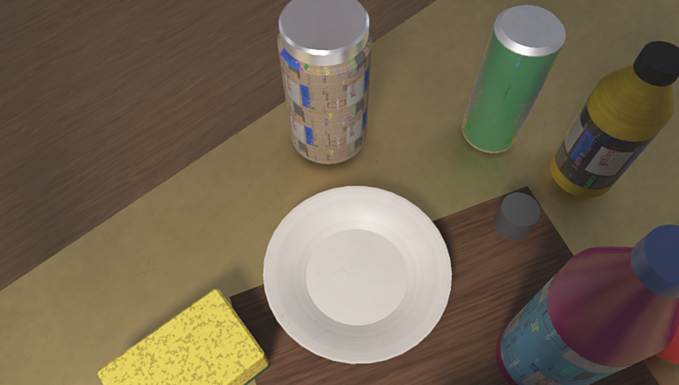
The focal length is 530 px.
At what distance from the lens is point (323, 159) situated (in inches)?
19.03

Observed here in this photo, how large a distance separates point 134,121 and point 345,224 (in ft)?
4.620

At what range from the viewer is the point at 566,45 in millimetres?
569

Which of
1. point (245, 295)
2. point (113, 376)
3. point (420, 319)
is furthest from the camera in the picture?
point (245, 295)

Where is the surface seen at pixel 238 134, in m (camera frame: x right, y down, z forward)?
(-0.098, -0.056, 0.515)

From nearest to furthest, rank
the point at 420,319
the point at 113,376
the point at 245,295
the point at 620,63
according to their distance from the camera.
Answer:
the point at 113,376
the point at 420,319
the point at 245,295
the point at 620,63

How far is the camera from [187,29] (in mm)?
1880

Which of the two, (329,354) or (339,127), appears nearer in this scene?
(329,354)

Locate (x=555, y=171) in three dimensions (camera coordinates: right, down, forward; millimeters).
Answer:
(196, -19, 481)

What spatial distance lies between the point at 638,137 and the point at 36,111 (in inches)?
70.30

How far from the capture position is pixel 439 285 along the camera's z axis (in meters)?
0.418

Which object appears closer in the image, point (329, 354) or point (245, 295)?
point (329, 354)

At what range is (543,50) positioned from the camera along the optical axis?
38.6 cm

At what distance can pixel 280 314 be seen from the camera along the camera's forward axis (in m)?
0.405

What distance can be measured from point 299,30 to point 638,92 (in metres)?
0.245

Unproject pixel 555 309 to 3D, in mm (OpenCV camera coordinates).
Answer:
(119, 64, 293)

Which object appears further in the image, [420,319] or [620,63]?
[620,63]

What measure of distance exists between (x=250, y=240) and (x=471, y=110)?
0.227 meters

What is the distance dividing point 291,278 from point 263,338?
0.168 feet

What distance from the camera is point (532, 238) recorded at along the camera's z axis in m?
0.457

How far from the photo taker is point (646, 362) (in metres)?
0.406

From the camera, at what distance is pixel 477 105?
46.1cm

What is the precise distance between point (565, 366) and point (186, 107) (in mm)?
1573
